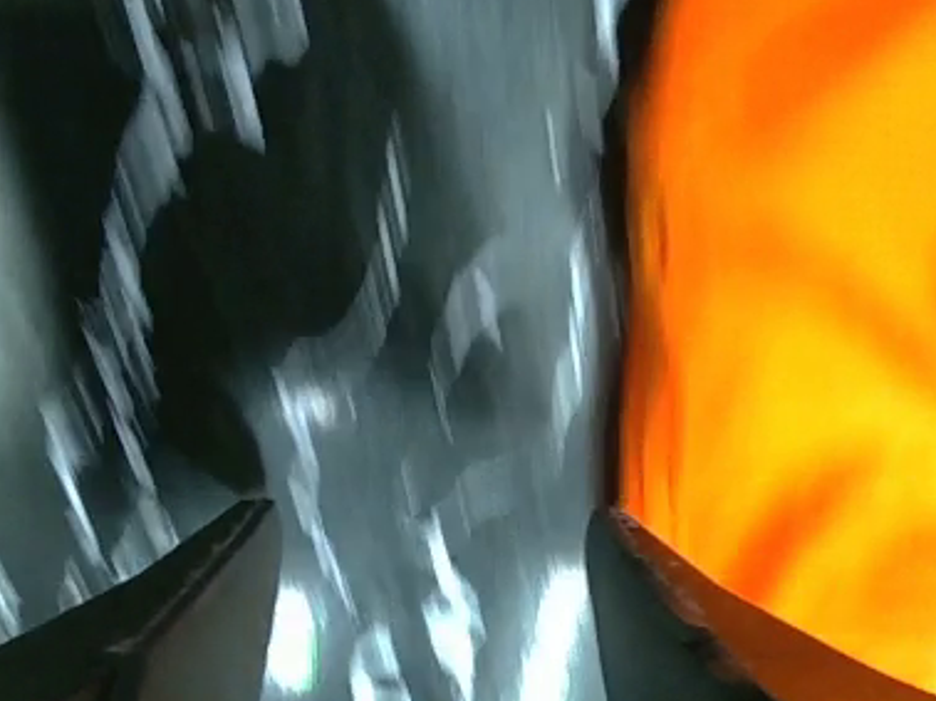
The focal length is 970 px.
<question>How far should the hand move laterally to line up with the orange cloth seen at x=927, y=385?</question>
<answer>Right: 9.4 cm.</answer>
<question>How far to go forward till I'm level with the orange cloth seen at x=927, y=385?</question>
<answer>~4.1 cm.</answer>
